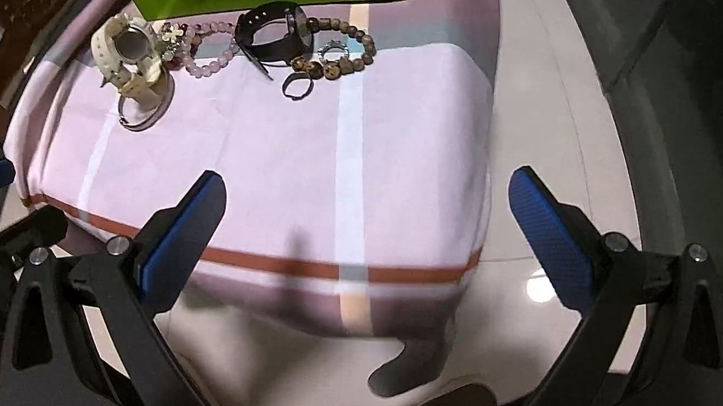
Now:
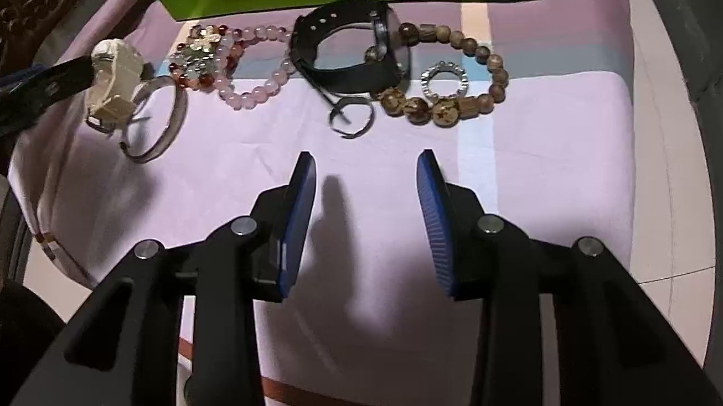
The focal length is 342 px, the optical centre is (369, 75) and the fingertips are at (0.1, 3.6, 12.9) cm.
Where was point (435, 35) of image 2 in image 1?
[330, 24]
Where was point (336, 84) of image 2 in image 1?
[265, 55]
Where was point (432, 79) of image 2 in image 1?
[326, 52]
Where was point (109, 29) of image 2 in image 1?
[92, 24]
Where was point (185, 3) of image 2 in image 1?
[155, 4]
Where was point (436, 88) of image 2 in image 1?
[328, 56]
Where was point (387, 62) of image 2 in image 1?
[295, 39]
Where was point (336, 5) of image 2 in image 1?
[266, 6]
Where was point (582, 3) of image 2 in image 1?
[438, 1]
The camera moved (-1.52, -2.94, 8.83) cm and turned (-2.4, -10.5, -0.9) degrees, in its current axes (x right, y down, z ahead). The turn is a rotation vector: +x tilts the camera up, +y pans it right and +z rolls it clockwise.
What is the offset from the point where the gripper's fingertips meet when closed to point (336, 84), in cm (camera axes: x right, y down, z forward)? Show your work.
Match in image 1: (265, 55)
Lens distortion: small
Corrected for the turn = (265, 55) rotated by (2.4, 10.5, 0.9) degrees = (331, 40)
Disparity in y = 40 − 84 = -44 px
Pixels from centre = 40 − 75 = -35 px
Depth = (focal length × move down − pixels from centre × move ahead) ÷ disparity = (342 × (-2.94) − (-35) × 8.83) ÷ (-44) = (-1005.48 − (-309.05)) ÷ (-44) = -696.43 ÷ (-44) = 15.8 cm
Right of the camera = (x − centre x) × depth ÷ focal length = (336 − 369) × 15.8 ÷ 342 = -1.5 cm
Down from the camera = (y − centre y) × depth ÷ focal length = (84 − 75) × 15.8 ÷ 342 = 0.4 cm
Offset = (right, down, depth) − fingertips = (-1.5, 0.4, 15.8) − (0.1, 3.6, 12.9) = (-1.6, -3.2, 2.9) cm
Would closing now pinch that exact spot? no
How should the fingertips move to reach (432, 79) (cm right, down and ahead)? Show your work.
Match in image 1: (326, 52)
Lens distortion: small
Corrected for the turn = (326, 52) rotated by (2.4, 10.5, 0.9) degrees = (389, 38)
Disparity in x = 389 − 432 = -43 px
Pixels from centre = 389 − 369 = 20 px
Depth = (focal length × move right − pixels from centre × move ahead) ÷ disparity = (342 × (-1.52) − 20 × 8.83) ÷ (-43) = (-519.84 − 176.6) ÷ (-43) = -696.44 ÷ (-43) = 16.2 cm
Right of the camera = (x − centre x) × depth ÷ focal length = (432 − 369) × 16.2 ÷ 342 = 3.0 cm
Down from the camera = (y − centre y) × depth ÷ focal length = (79 − 75) × 16.2 ÷ 342 = 0.2 cm
Offset = (right, down, depth) − fingertips = (3.0, 0.2, 16.2) − (0.1, 3.6, 12.9) = (2.9, -3.4, 3.3) cm
Would closing now pinch that exact spot? no
